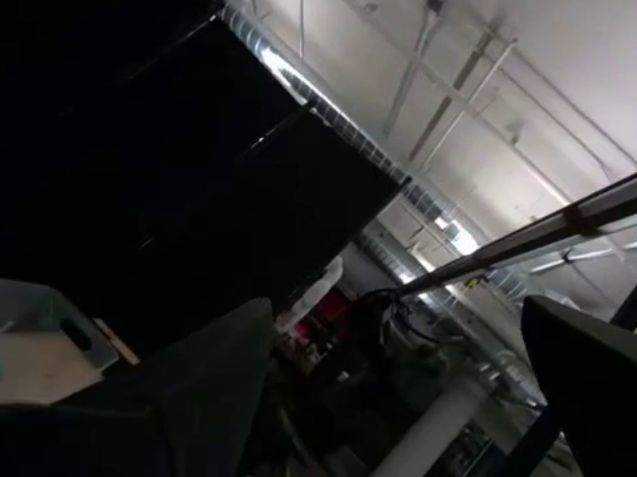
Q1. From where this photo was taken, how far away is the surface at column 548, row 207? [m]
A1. 2.995

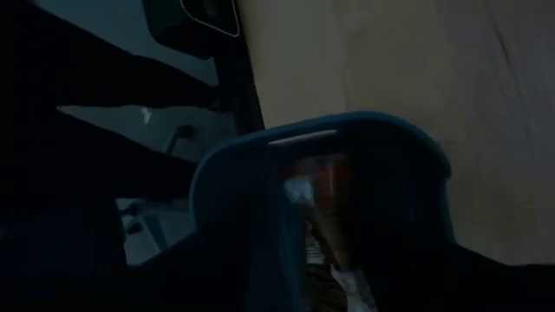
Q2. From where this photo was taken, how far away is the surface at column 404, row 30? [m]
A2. 0.135

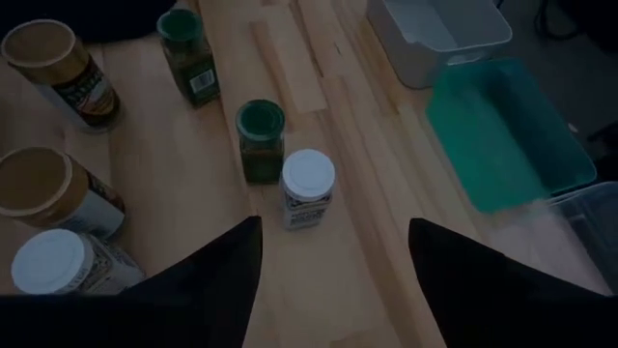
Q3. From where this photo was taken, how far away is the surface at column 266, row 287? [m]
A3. 0.325

